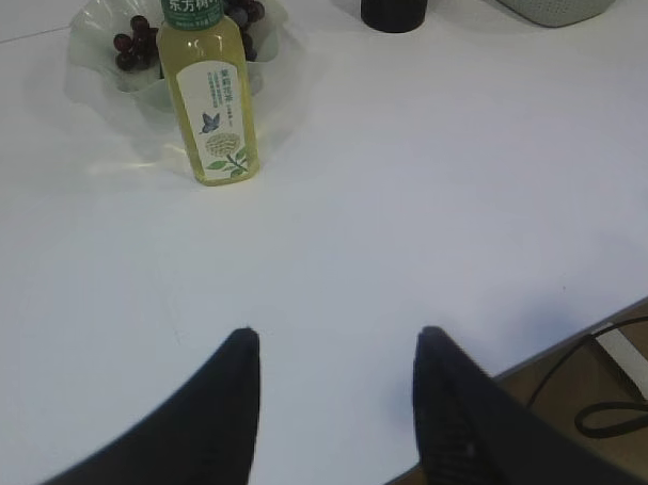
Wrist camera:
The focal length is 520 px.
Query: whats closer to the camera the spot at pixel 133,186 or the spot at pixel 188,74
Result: spot at pixel 188,74
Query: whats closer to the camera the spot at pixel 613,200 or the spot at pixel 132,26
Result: spot at pixel 613,200
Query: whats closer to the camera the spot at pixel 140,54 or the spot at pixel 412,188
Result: spot at pixel 412,188
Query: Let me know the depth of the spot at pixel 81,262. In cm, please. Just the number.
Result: 42.7
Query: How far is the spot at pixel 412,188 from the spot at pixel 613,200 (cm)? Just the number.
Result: 17.6
